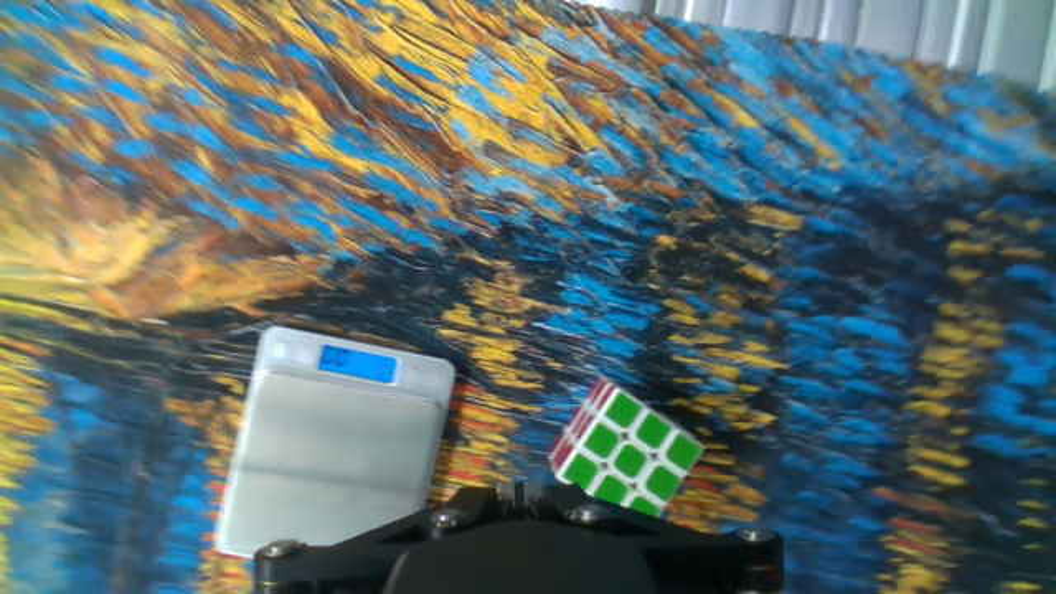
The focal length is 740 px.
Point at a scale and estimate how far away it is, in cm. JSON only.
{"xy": [350, 398], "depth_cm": 40.9}
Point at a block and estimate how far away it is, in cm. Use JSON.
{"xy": [624, 454], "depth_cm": 37.7}
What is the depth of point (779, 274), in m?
0.435
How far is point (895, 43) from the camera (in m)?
0.436
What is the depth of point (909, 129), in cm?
43.7
